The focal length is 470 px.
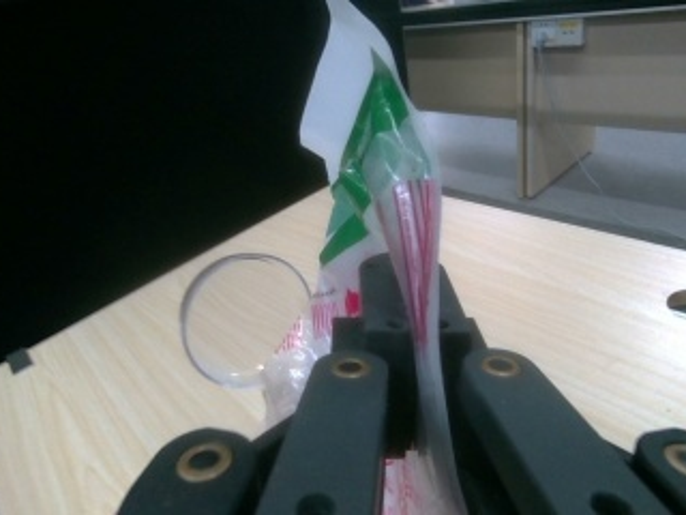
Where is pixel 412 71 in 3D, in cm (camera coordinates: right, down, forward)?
(29.2, -77.4, 193.6)

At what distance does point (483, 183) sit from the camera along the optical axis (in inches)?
78.99

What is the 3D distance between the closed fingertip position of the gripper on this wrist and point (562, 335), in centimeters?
34.6

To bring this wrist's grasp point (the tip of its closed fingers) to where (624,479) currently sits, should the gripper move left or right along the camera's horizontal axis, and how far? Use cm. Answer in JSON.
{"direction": "right", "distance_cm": 1.9}

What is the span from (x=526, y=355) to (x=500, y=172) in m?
1.802

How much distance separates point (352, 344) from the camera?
0.085 m

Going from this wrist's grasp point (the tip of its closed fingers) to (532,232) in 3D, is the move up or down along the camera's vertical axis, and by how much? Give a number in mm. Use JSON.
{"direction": "up", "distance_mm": 36}

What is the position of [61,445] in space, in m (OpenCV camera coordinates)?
(-0.251, 0.167, 0.418)

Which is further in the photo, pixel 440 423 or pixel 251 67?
pixel 251 67

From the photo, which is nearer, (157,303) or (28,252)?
(157,303)

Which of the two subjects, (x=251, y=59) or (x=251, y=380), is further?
(x=251, y=59)

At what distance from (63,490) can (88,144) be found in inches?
27.17

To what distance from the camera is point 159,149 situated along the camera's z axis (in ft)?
3.195

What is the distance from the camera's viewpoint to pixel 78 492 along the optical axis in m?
0.371

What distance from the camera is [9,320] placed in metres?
0.860

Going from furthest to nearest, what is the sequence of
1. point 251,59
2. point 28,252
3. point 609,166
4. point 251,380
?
point 609,166, point 251,59, point 28,252, point 251,380

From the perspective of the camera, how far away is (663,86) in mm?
1353

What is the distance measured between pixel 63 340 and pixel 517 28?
157.1 cm

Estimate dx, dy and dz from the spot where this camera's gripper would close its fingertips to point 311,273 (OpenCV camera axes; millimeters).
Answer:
(-48, 13, 452)

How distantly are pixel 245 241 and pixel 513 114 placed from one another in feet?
4.591

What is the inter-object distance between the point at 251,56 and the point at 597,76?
1100 mm

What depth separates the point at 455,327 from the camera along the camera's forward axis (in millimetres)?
81

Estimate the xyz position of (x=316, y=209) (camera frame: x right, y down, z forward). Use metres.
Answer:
(-0.040, -0.073, 0.712)

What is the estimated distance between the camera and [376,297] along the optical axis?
0.091m

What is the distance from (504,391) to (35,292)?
1.009m

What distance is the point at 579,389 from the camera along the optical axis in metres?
0.353

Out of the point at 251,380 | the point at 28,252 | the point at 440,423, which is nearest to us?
the point at 440,423
